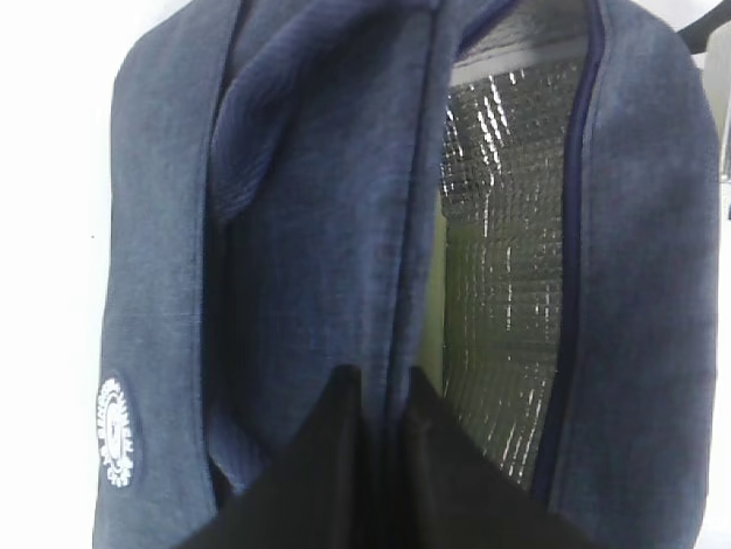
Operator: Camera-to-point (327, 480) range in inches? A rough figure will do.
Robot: 3 in
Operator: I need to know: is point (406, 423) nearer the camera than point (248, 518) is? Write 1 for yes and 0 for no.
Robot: 0
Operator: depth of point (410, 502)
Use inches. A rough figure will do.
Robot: 3 in
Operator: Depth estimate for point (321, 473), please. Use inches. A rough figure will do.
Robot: 3 in
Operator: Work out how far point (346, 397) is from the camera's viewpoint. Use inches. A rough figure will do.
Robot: 4 in
